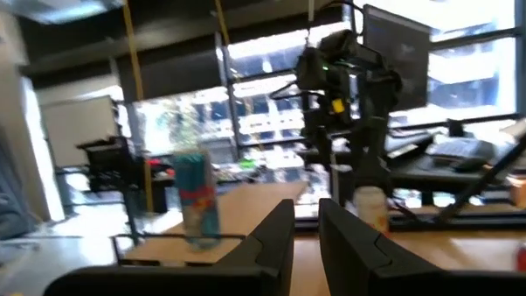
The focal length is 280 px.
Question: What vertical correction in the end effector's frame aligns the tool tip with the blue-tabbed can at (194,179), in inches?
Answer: Move 3.6in down.

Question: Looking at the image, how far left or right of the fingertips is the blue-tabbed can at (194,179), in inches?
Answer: About 4.6in to the left.

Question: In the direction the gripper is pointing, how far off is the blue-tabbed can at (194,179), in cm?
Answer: That'd be 23.2cm.

